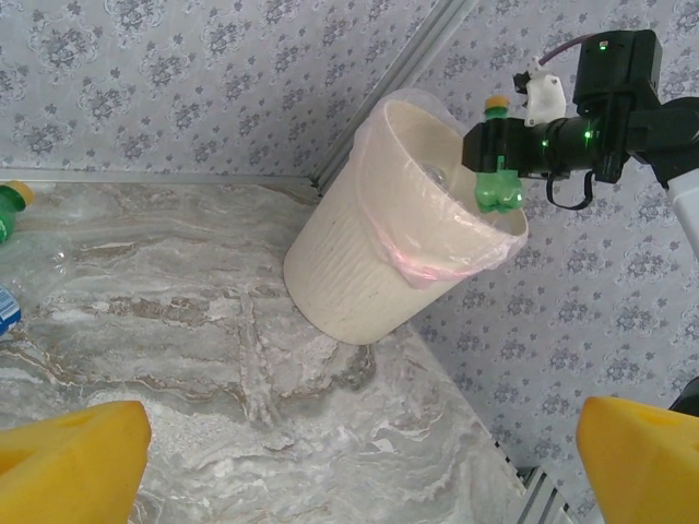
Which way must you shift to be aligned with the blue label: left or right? The blue label? left.
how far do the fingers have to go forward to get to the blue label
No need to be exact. About 248 mm, forward only.
